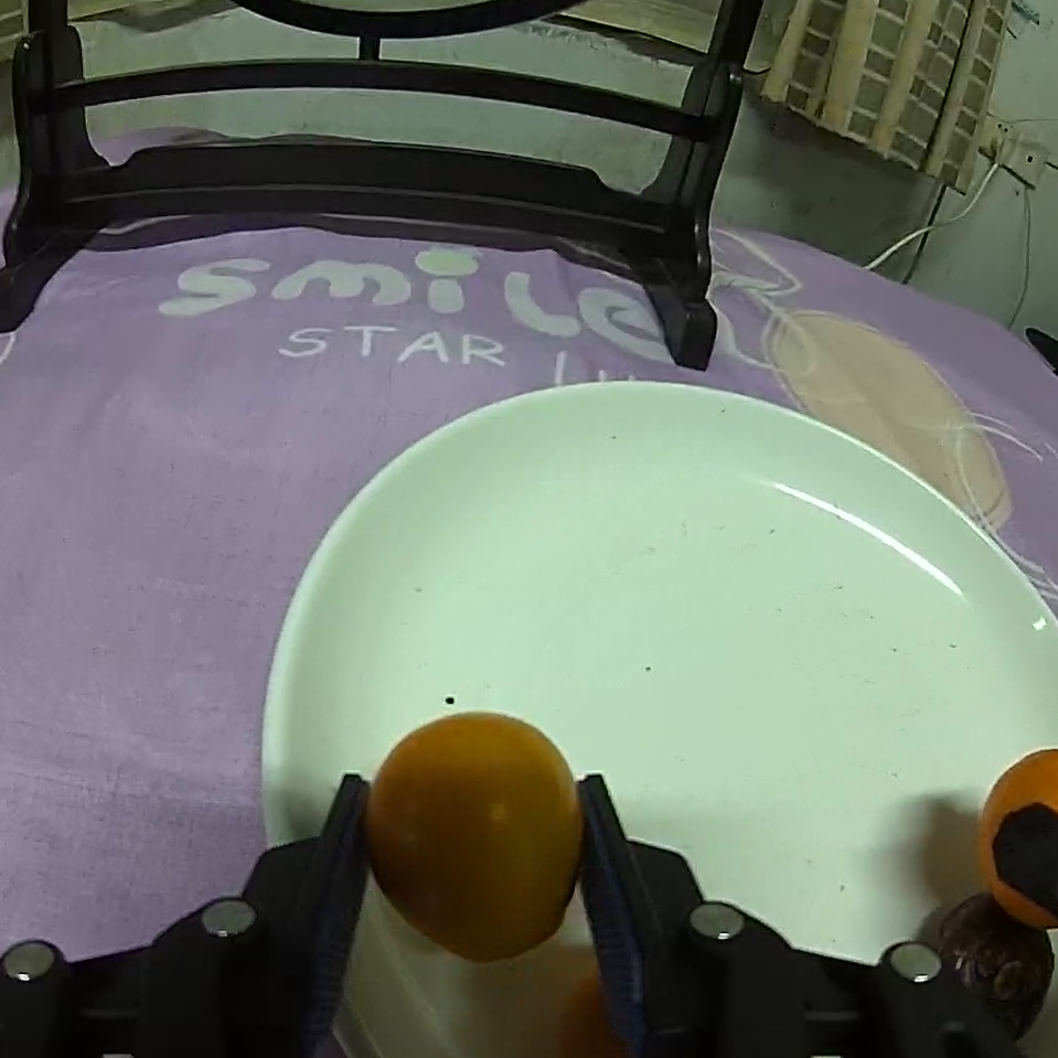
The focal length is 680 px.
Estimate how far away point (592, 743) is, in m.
0.165
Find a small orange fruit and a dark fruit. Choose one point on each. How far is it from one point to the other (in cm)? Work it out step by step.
Small orange fruit: at (471, 812), depth ≈ 9.6 cm
Dark fruit: at (1005, 961), depth ≈ 10.8 cm
Gap in the image plane ≈ 13.8 cm
Depth gap = 10.8 − 9.6 = 1.2 cm
Distance = √(gap in the image plane² + depth gap²) = √(13.8² + 1.2²) = 13.9 cm
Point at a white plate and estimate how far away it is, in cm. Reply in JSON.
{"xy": [802, 668], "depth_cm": 18.8}
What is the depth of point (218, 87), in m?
0.237
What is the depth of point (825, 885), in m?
0.145
